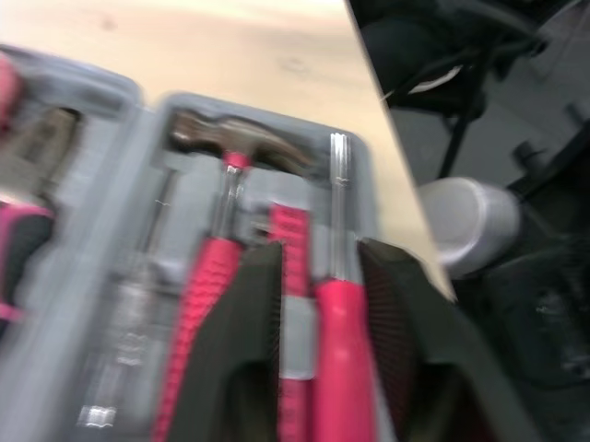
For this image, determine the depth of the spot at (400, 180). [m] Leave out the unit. 0.209
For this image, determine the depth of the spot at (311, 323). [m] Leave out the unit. 0.139
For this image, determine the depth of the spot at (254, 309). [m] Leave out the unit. 0.065
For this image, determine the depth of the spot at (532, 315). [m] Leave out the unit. 0.276
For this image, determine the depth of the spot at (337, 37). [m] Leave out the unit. 0.292
